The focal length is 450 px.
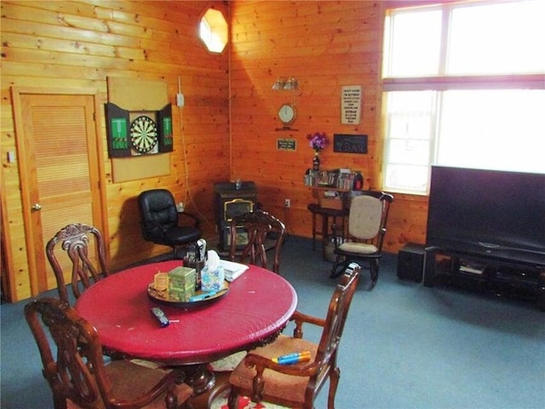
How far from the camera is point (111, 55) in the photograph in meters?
4.82

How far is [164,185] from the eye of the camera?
5609mm

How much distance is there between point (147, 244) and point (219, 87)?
2.37m

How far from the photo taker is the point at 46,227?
4402mm

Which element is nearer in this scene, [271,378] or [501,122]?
[271,378]

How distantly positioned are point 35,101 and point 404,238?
4128 millimetres

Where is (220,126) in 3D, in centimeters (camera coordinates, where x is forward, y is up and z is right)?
(637, 110, -74)

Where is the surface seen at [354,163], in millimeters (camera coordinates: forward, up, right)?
(5520, 505, 1004)

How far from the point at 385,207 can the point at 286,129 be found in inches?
73.1

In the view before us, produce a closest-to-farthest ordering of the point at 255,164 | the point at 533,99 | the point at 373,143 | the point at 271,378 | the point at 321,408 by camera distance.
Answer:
the point at 271,378
the point at 321,408
the point at 533,99
the point at 373,143
the point at 255,164

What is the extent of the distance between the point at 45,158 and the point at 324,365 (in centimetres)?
348

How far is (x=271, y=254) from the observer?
5.60 m

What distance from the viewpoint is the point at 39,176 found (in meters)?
4.30

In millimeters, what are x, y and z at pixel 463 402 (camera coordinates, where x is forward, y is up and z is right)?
(2812, -1233, 1191)

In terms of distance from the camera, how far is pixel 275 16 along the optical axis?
229 inches

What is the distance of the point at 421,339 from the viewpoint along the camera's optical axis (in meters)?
3.58

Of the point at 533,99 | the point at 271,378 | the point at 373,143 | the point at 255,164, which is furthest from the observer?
the point at 255,164

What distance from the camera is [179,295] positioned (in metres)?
2.39

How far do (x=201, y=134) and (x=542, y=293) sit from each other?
4284 mm

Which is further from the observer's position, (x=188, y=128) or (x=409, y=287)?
(x=188, y=128)

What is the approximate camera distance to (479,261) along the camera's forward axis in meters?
4.41

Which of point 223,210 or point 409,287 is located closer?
point 409,287

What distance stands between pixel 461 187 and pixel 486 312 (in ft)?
3.93
